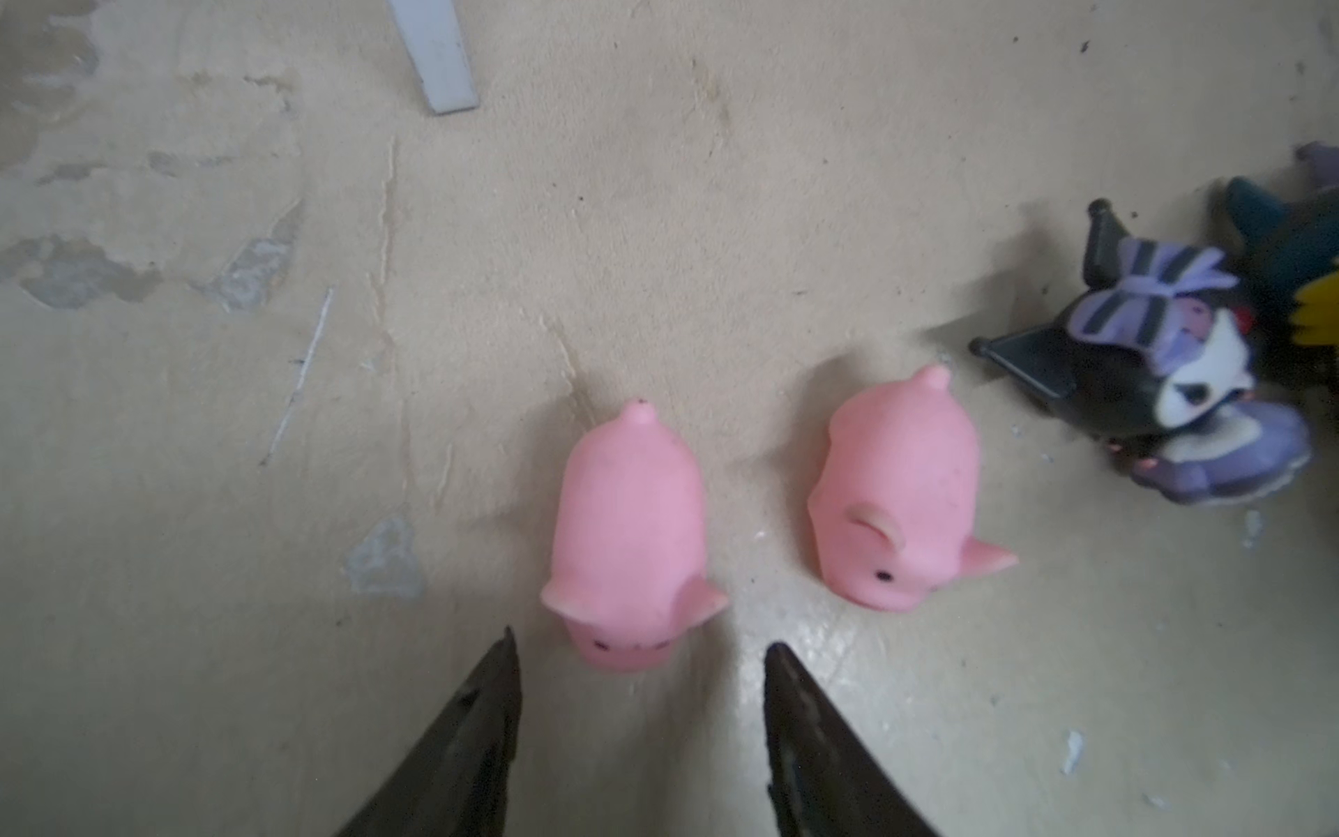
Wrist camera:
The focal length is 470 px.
| the smooth pink pig seen at x=625, y=528 span across | 3.6 cm |
